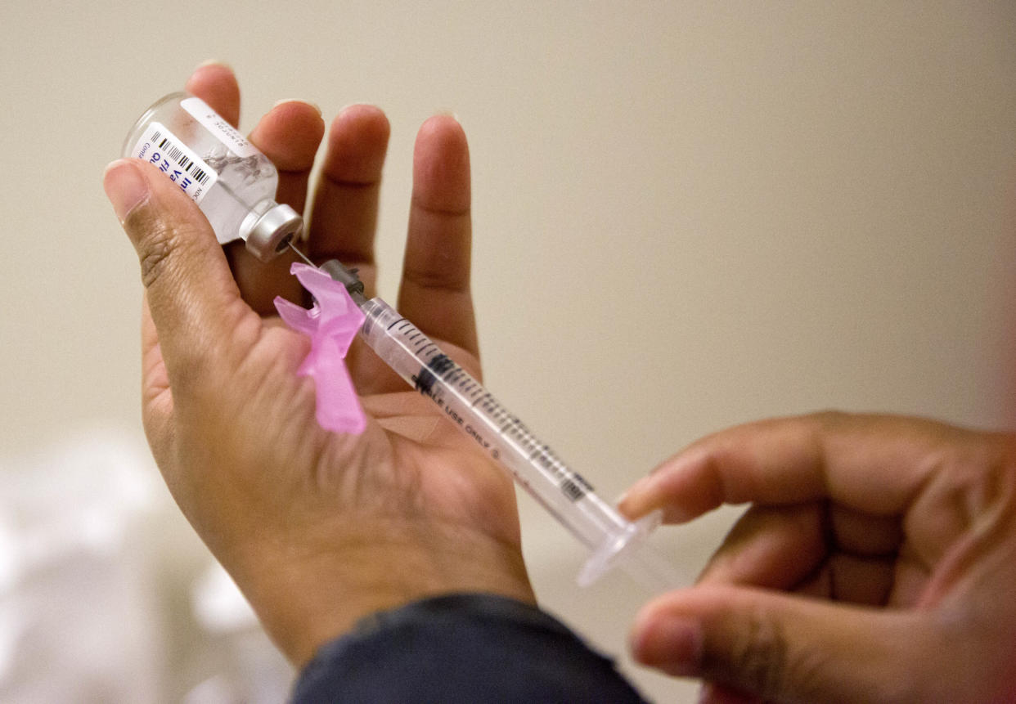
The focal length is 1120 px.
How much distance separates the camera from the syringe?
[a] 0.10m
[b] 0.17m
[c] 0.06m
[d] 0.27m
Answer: [d]
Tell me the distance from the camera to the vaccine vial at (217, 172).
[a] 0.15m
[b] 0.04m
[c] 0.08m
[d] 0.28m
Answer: [d]
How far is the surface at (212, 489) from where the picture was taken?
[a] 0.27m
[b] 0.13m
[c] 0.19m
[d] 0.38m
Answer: [a]
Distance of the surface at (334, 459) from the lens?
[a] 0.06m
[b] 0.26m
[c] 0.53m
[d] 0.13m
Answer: [b]
